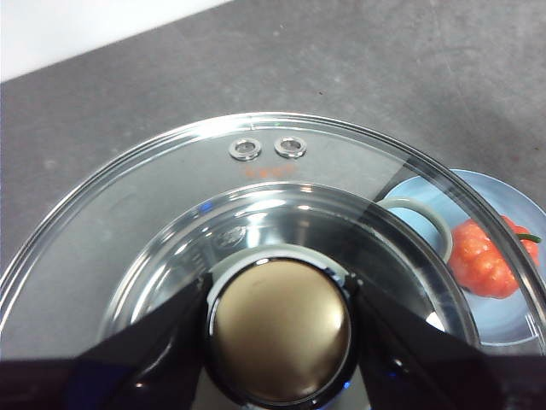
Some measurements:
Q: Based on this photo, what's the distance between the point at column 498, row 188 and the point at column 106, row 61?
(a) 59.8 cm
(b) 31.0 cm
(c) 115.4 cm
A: (a)
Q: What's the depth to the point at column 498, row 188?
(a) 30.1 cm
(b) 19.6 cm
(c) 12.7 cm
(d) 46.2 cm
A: (d)
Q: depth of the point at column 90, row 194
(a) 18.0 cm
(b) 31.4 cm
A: (a)
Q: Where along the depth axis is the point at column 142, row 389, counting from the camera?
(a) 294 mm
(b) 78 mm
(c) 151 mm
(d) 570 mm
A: (b)
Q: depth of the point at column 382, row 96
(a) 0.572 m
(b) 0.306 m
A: (a)
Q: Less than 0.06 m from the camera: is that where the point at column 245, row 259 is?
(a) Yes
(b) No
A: (b)
